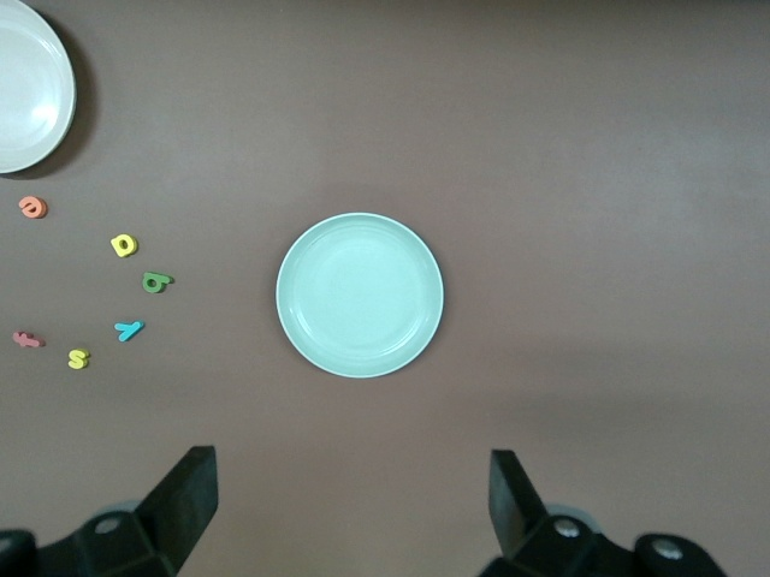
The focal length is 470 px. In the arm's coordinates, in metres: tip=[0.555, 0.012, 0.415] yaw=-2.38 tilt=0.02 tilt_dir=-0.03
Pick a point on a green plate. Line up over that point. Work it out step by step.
Green plate: at (360, 295)
Going straight down, the gripper lands at: (381, 304)
Offset right in the picture ≈ -0.026 m
Offset up in the picture ≈ 0.012 m
Picture right, in the arm's axes = (cos(yaw), sin(yaw)) = (cos(-2.38), sin(-2.38)) = (-0.724, -0.690)
Picture up, in the arm's axes = (-sin(yaw), cos(yaw)) = (0.690, -0.724)
Move = offset right × picture right + offset up × picture up = -0.026 × (-0.724, -0.690) + 0.012 × (0.690, -0.724) = (0.027, 0.009) m
Goal = tip + move = (0.555, 0.012) + (0.027, 0.009) = (0.582, 0.021) m
Distance to move = √(0.027² + 0.009²) = 0.028 m
Lined up before moving (within 0.02 m)? 0.028 ≥ 0.02, so no
